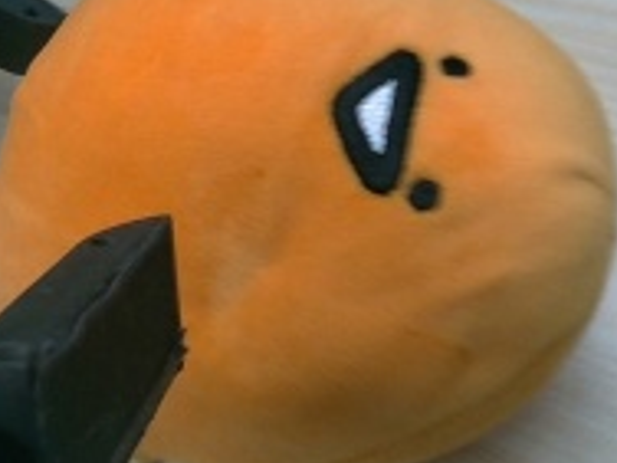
### I'd like the distance from the camera to the spot at x=37, y=402. Give it in millimeters.
65 millimetres

### I'd like the distance from the camera to the spot at x=93, y=369. Give it in millimeters.
74 millimetres

### I'd like the distance from the camera to the spot at x=231, y=261. Give it in millimeters.
129 millimetres

### I'd like the distance from the camera to the spot at x=431, y=201. Give it in millimeters.
121 millimetres

### I'd like the distance from the camera to the spot at x=559, y=182. Give it in millimeters.
121 millimetres

### I'd like the distance from the camera to the spot at x=77, y=103. Give it in millimeters.
136 millimetres

### Please tell me the depth of the spot at x=431, y=421 as seen from the camera. Give it in millimeters.
136 millimetres

